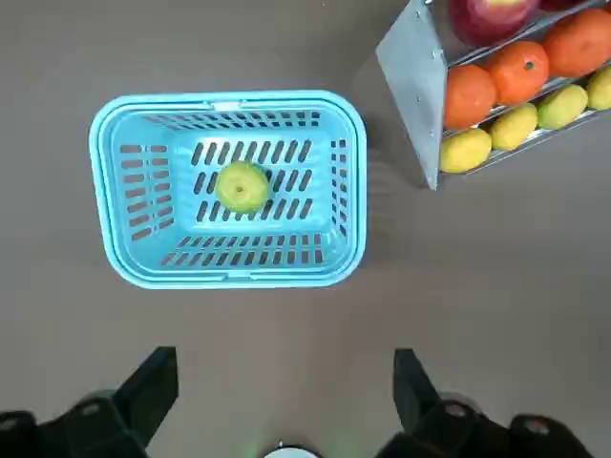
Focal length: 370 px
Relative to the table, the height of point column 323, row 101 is 17.8 centimetres.
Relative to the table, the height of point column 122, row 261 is 17.7 centimetres.
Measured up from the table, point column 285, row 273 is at 16.7 centimetres.
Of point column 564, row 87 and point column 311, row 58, point column 564, row 87 is higher.
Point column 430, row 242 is 0.0 centimetres above the table.
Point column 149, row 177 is 8.3 centimetres above the table.
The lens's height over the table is 61.6 centimetres.
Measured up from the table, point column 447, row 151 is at 4.9 centimetres.
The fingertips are 47.4 centimetres off the table.
